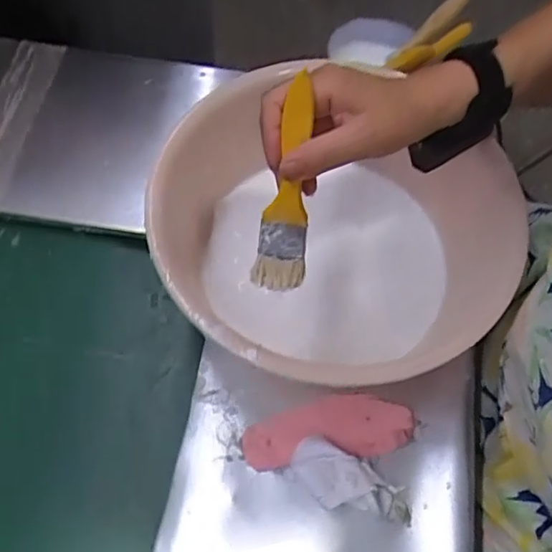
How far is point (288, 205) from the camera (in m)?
0.40
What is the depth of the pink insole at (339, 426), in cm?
50.9
